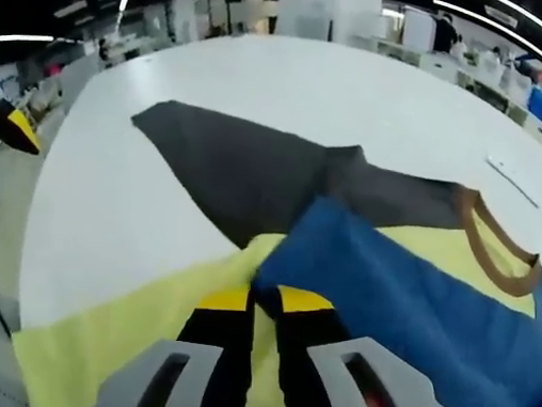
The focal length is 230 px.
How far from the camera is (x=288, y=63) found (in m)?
0.52

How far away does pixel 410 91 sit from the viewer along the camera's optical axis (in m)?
0.40

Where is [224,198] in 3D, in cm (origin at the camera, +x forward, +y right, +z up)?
(18.2, -3.8, 0.4)

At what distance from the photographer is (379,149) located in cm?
23.2

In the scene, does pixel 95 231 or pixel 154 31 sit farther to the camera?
pixel 154 31

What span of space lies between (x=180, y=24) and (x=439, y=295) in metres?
6.33

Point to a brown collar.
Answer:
[497, 246]

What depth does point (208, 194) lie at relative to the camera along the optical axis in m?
0.19

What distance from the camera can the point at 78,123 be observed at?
1.128 feet

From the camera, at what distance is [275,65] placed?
0.50 meters

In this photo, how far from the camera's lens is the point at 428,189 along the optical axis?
17.8cm

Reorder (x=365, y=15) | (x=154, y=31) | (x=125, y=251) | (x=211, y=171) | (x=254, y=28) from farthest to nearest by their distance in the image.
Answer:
(x=254, y=28) → (x=154, y=31) → (x=365, y=15) → (x=211, y=171) → (x=125, y=251)

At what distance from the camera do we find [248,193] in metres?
0.19

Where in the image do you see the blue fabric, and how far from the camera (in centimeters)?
[265, 299], 12.1 centimeters

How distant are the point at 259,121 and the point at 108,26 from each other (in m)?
6.31

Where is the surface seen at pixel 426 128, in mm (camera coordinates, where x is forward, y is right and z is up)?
(275, 240, 109)

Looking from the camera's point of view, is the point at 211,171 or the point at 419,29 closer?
the point at 211,171

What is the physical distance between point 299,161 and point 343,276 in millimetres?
121

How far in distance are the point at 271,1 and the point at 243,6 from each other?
2.98m
